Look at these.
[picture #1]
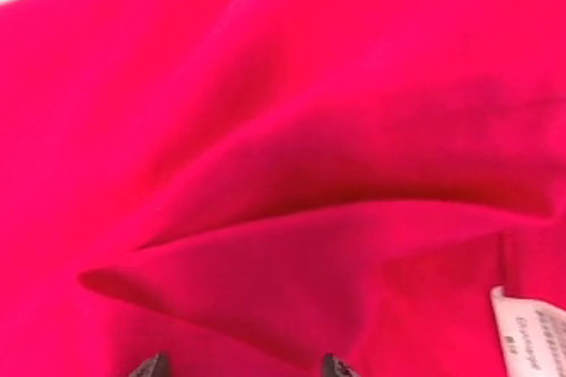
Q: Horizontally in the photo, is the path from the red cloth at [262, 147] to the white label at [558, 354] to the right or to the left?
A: right
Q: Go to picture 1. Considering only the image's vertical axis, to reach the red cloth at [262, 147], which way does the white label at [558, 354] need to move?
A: up
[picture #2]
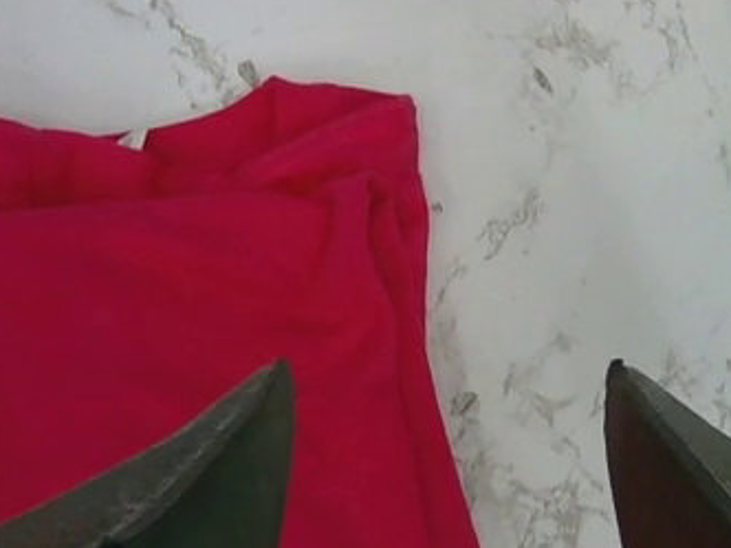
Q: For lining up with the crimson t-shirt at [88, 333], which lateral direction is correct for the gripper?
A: left
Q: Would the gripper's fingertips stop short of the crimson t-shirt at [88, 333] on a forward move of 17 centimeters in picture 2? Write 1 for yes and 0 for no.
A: 0
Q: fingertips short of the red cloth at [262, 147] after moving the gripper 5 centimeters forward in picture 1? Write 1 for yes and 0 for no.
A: 0
